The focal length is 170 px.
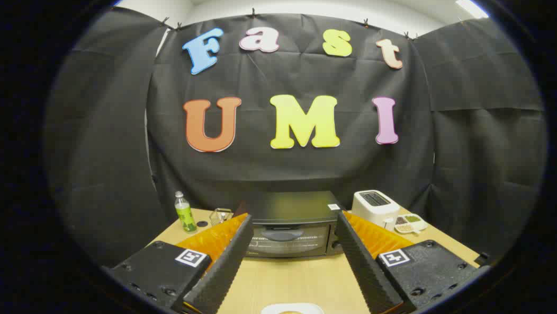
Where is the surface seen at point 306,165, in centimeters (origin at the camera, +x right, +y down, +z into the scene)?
(13.2, 4.6, 82.2)

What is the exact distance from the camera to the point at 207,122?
820mm

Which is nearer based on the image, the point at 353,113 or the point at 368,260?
the point at 368,260

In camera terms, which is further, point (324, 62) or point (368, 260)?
point (324, 62)

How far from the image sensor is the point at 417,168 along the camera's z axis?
81.4 centimetres

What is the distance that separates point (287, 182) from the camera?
0.816m

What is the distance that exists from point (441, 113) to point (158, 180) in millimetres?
1799

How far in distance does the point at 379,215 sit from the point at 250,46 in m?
1.122

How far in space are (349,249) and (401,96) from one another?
3.535 feet

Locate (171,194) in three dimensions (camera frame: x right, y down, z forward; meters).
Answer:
(-0.623, 0.248, 0.840)

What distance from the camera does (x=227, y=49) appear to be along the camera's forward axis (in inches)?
31.51

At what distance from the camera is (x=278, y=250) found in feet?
1.441

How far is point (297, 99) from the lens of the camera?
0.834m

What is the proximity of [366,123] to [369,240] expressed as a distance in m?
0.861

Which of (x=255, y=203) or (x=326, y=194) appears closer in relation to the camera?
(x=255, y=203)

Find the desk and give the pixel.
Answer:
[297, 282]

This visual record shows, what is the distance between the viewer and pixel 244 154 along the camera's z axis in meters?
0.827

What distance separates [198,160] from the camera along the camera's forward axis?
823 mm
